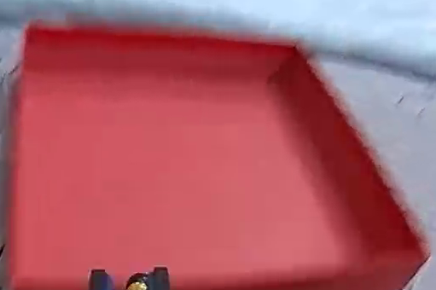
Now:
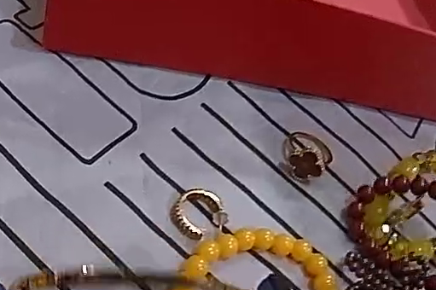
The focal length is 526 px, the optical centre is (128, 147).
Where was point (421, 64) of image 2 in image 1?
[313, 284]
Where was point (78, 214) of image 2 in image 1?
out of view
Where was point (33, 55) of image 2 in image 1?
out of view
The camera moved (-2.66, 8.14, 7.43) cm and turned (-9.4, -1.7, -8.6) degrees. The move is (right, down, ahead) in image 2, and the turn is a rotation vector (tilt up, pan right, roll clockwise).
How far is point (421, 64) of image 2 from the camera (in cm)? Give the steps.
Same point in image 1: (313, 284)
Lens distortion: too large to triangulate
Estimated depth ≈ 20.1 cm
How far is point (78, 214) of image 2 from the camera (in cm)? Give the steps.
Same point in image 1: out of view, so can't triangulate
Estimated depth ≈ 16.7 cm
